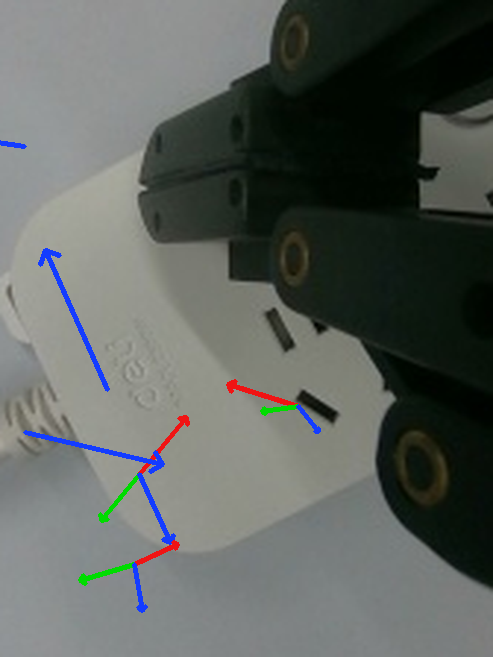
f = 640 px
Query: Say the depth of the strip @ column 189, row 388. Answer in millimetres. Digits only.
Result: 117
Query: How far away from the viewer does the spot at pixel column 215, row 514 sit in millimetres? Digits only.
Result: 121
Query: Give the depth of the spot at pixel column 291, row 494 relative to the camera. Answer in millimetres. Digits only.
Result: 121
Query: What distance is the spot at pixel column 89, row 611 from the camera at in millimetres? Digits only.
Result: 154
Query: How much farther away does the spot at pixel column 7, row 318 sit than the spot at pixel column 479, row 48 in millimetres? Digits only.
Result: 78
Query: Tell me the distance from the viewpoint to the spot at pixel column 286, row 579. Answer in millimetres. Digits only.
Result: 151
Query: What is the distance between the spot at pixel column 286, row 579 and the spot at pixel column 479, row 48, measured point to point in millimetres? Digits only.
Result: 122
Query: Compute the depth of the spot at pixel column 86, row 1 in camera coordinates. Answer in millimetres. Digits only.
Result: 139
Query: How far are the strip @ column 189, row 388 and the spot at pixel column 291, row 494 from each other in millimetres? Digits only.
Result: 27
